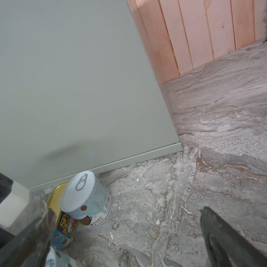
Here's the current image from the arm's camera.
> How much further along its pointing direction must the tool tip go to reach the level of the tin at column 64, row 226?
104 mm
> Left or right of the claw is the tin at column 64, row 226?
left
